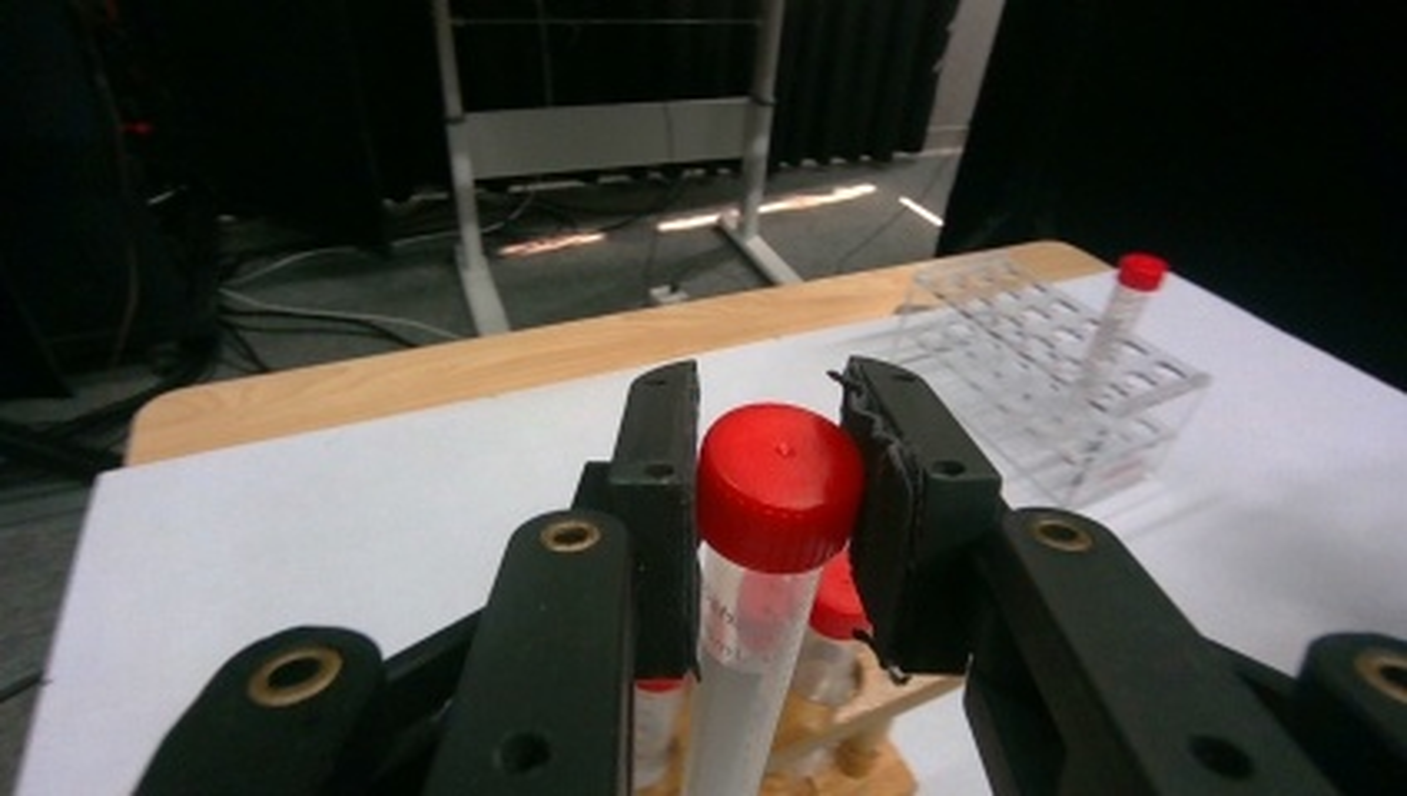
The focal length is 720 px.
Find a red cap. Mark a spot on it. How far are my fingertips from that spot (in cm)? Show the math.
Where the fingertips would meet: pixel (765, 447), depth ≈ 11.4 cm
Red cap: pixel (778, 456), depth ≈ 8.9 cm
Ahead = object depth − fingertip depth = 8.9 − 11.4 = -2.5 cm
Right of the fingertips ≈ 0.0 cm
Down from the fingertips ≈ -0.1 cm
Distance = √(ahead² + right² + down²) = √((-2.5)² + 0.0² + (-0.1)²) = 2.5 cm
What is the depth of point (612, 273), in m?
1.839
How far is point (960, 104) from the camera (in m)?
2.683
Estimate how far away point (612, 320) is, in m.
0.554
